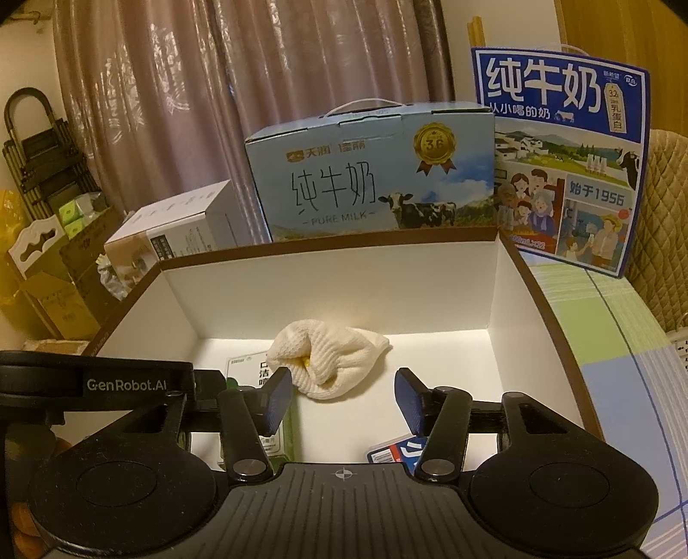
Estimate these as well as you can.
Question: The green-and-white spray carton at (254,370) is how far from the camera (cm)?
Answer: 28.1cm.

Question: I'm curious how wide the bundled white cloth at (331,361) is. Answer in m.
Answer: 0.083m.

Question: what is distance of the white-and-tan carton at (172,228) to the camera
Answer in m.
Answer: 0.359m.

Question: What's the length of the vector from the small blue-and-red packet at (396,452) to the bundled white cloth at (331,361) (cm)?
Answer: 9.2cm.

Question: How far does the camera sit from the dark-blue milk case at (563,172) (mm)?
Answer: 306mm.

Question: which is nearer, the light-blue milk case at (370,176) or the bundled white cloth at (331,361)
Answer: The bundled white cloth.

